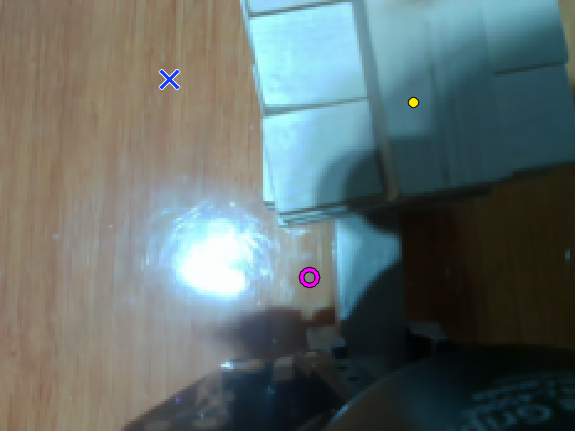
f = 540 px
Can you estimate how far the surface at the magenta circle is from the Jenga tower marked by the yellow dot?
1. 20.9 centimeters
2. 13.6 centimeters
2
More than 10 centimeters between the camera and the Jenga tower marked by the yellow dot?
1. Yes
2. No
1
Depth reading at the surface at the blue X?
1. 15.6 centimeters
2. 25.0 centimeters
2
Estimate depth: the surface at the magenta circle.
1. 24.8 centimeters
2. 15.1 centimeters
1
